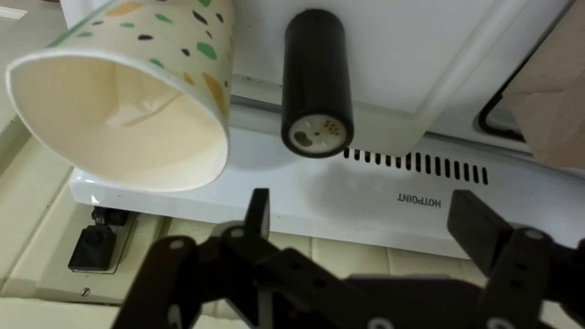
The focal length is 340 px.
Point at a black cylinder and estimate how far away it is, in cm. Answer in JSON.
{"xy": [317, 115], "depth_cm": 16.2}
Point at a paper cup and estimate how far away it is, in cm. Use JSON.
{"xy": [119, 92], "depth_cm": 19.3}
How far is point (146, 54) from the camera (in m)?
0.128
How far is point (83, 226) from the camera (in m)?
0.291
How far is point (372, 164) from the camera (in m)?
0.321
